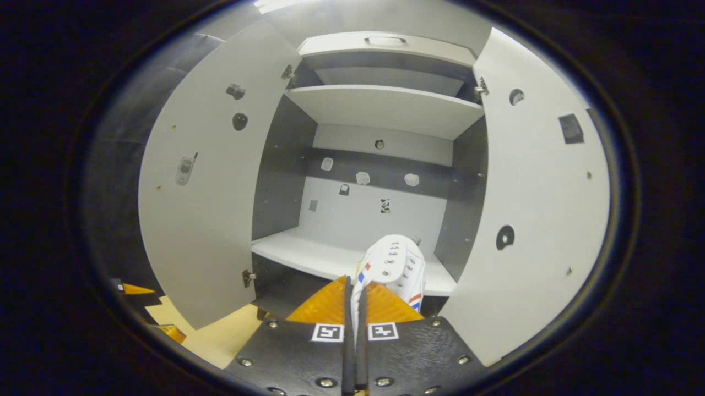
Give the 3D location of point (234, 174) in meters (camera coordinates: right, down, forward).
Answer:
(-0.240, -0.064, 0.293)

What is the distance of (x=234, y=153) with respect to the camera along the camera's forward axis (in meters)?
0.278

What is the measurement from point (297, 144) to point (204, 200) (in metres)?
0.377

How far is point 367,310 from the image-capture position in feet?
0.292

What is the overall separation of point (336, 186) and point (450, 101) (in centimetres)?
48.9

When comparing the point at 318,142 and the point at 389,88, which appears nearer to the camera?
the point at 389,88

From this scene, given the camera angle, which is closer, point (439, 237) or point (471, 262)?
point (471, 262)

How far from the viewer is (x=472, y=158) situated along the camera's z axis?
36.9 centimetres

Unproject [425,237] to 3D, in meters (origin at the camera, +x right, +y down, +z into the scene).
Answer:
(0.258, 0.146, 0.581)

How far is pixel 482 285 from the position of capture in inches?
8.13

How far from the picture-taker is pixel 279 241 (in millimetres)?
456

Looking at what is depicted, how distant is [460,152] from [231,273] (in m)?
0.742

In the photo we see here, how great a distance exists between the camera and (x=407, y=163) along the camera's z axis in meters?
0.594

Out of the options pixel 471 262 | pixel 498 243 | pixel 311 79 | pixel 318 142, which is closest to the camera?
pixel 498 243

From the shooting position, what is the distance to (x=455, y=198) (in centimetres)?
47.3

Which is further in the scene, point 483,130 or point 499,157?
point 483,130

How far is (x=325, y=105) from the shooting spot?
456 mm

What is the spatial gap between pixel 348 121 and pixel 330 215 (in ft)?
1.318

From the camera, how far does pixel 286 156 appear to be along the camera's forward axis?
48.8 cm

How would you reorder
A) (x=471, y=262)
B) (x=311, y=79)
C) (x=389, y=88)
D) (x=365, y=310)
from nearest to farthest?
1. (x=365, y=310)
2. (x=471, y=262)
3. (x=389, y=88)
4. (x=311, y=79)

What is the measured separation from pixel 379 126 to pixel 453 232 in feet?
1.596

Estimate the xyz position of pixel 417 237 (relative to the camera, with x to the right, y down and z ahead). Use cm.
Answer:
(22.7, 14.3, 58.7)

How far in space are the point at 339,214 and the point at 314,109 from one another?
42.4cm
